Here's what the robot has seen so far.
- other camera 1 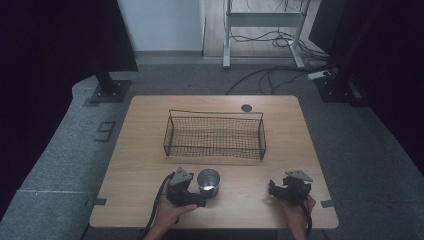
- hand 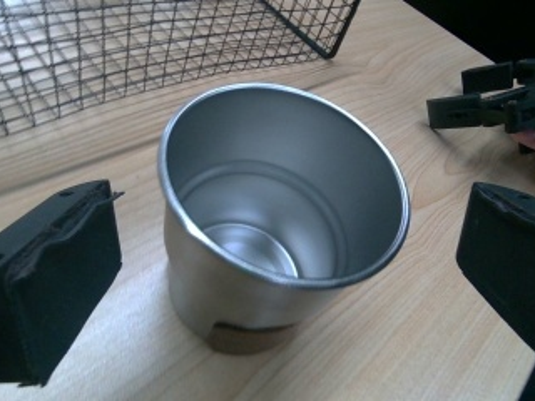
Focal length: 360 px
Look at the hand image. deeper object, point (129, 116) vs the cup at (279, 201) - Point (129, 116)
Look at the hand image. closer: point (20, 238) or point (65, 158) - Point (20, 238)
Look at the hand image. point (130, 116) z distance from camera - 22 cm
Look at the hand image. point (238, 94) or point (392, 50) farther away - Point (392, 50)
